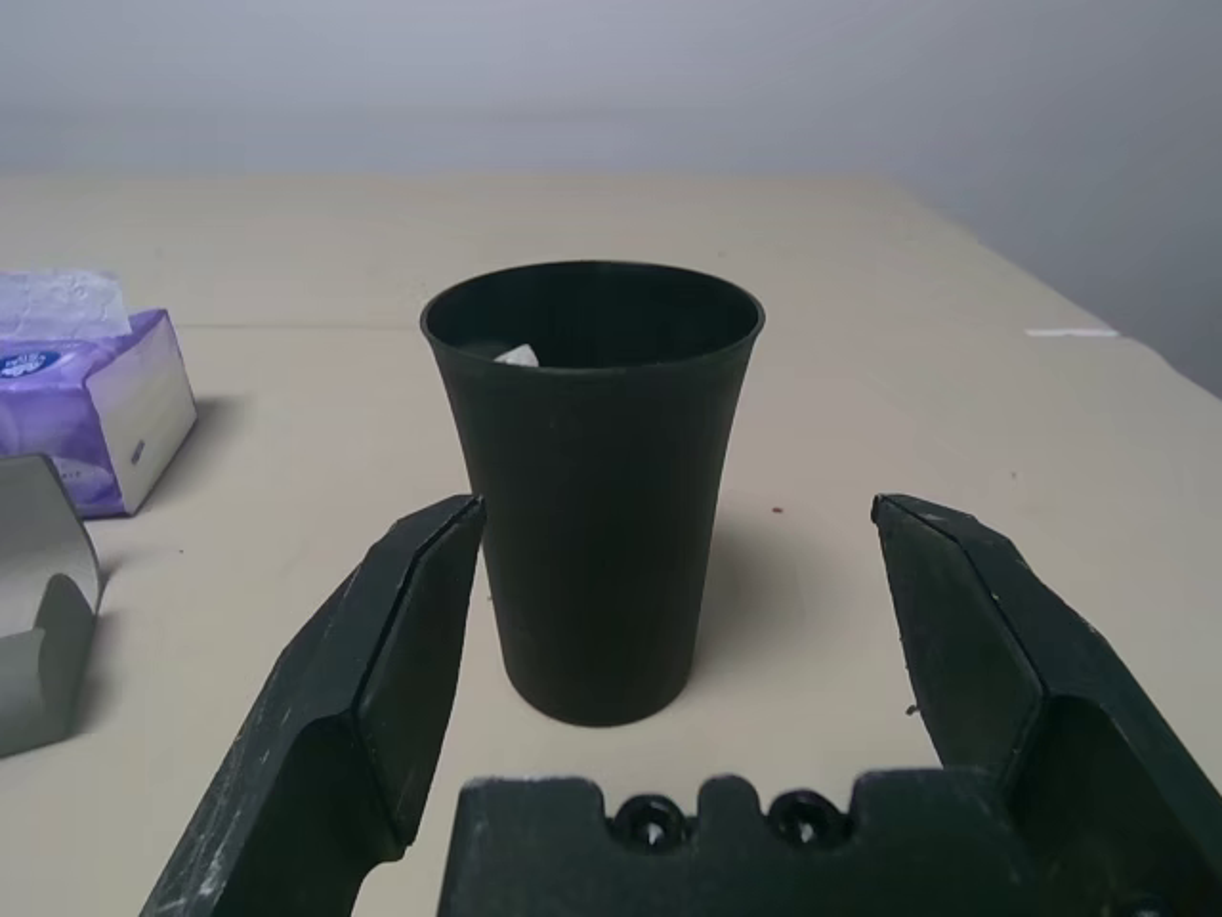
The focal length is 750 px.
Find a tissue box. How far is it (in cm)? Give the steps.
Position in the image: (104, 405)
Opposite edges: (79, 340), (114, 513)
Size in pixels = √((114 − 79)² + (513 − 340)²) = 177 px
Actual size ≈ 7.6 cm
Distance from the camera = focal length × actual size ÷ size in pixels = 750 × 7.6 ÷ 177 = 32.2 cm
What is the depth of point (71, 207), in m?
0.88
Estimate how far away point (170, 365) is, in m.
0.37
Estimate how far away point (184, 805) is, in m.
0.20
